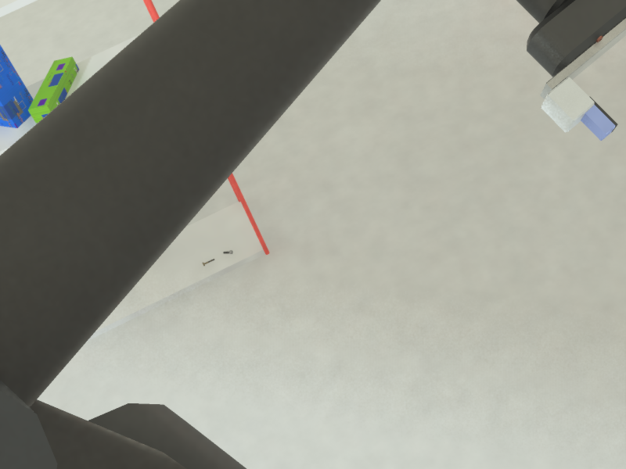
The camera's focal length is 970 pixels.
**Which is further off, the spot at (x=523, y=18) or the spot at (x=108, y=44)?**
The spot at (x=108, y=44)

**Work out how far the spot at (x=52, y=377) is from the camera's viewpoint.**
About 0.36 meters

**Please tell me the depth of the spot at (x=178, y=249) as seen from the camera.**
About 2.44 meters

